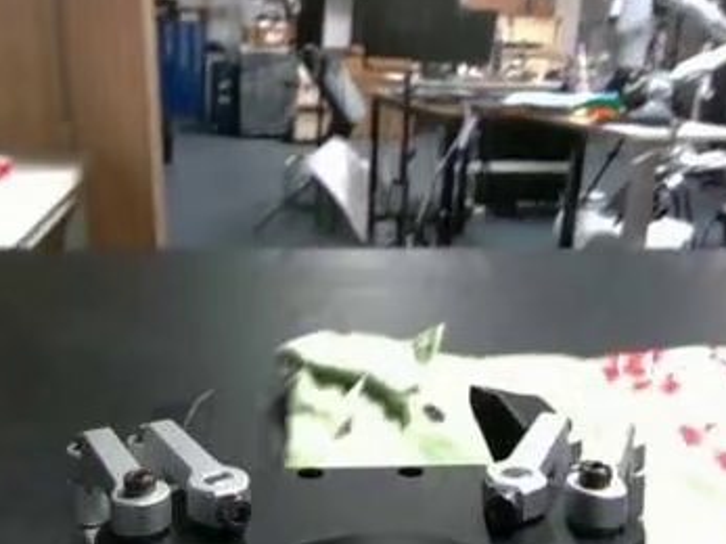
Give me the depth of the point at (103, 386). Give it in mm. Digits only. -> 429
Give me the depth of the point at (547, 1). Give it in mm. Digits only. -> 7202
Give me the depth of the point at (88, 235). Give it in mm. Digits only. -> 1242
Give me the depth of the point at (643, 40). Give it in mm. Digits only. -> 2835
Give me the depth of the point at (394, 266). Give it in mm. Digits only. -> 669
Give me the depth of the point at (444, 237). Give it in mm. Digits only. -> 2502
